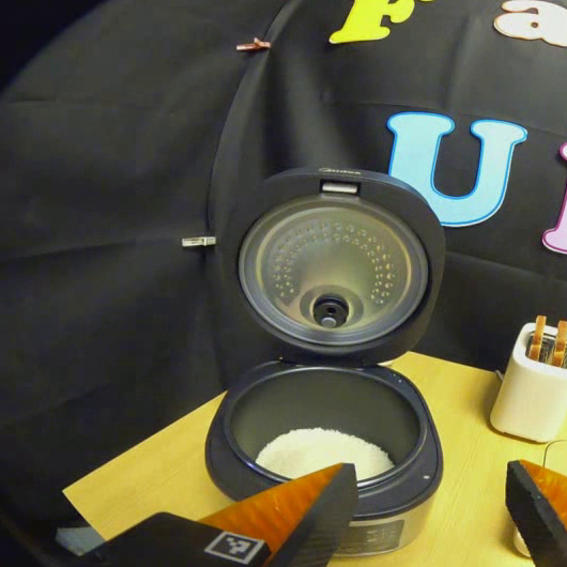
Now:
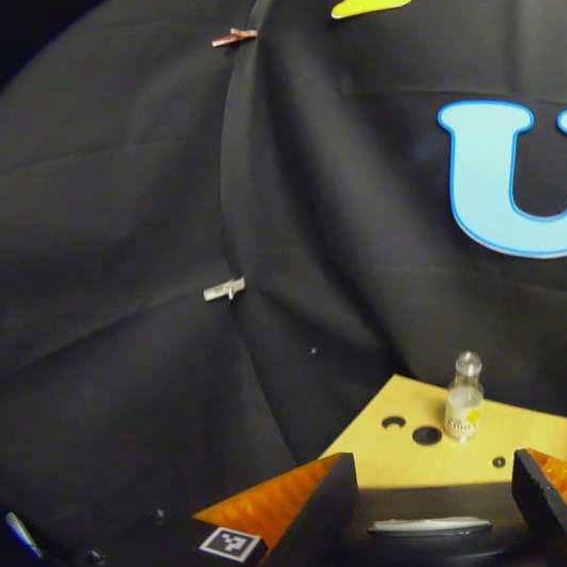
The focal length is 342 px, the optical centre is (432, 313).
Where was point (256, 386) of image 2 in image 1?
[203, 337]
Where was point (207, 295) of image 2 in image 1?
[184, 243]
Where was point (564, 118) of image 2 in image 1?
[476, 125]
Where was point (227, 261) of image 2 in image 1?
[205, 222]
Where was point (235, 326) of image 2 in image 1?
[201, 273]
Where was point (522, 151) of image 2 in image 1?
[443, 148]
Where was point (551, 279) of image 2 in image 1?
[457, 245]
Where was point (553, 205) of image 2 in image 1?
[462, 187]
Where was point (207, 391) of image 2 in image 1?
[162, 328]
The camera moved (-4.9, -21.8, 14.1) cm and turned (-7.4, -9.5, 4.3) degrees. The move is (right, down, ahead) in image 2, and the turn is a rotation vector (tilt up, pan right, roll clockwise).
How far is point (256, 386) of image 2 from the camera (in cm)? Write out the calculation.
Match in image 1: (203, 337)
Lens distortion: too large to triangulate
Depth by eye ≈ 83.5 cm
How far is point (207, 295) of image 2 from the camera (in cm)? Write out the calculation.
Match in image 1: (184, 243)
Lens distortion: too large to triangulate
Depth by eye ≈ 65.5 cm
